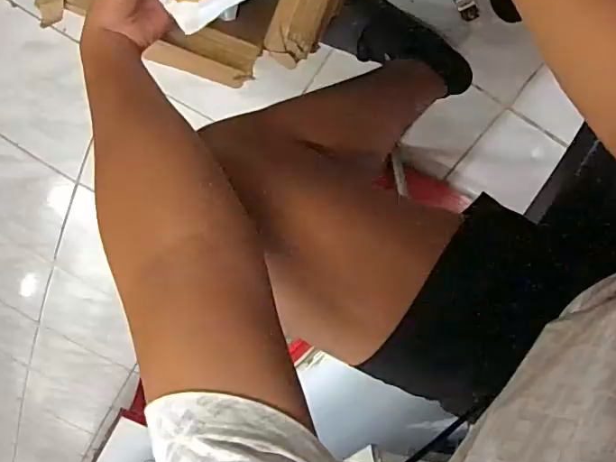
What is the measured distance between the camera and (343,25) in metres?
0.77

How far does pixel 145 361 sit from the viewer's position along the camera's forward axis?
0.953 feet

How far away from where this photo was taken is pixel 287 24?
0.52 meters

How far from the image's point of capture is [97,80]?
41.8cm

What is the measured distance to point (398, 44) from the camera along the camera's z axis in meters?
0.74

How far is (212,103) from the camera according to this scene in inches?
35.45

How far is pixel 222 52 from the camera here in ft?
1.79

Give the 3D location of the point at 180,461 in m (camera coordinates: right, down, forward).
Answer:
(-0.064, 0.115, 0.251)

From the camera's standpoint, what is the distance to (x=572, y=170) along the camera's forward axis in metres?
0.47

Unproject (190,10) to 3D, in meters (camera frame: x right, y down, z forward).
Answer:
(-0.112, -0.196, 0.469)

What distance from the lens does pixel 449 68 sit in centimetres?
71.6

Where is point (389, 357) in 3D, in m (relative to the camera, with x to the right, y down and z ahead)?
(0.067, 0.110, 0.466)
